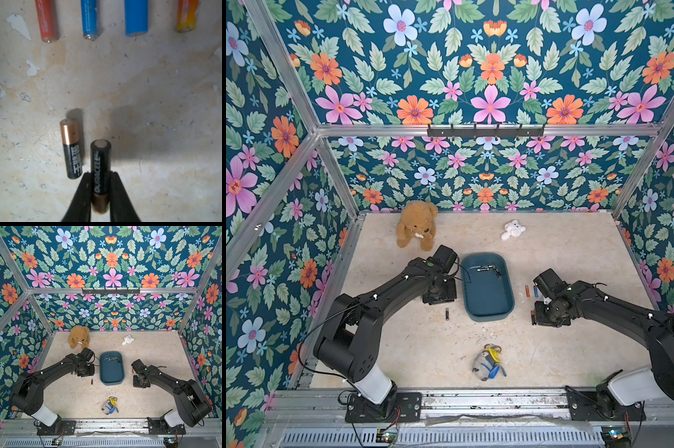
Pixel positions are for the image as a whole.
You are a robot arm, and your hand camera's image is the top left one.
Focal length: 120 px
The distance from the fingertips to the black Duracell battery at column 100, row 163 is 2.7 cm.
